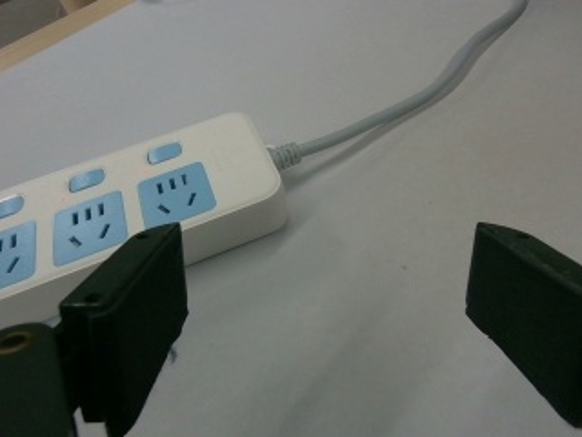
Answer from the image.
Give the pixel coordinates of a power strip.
108,213
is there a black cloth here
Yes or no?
no
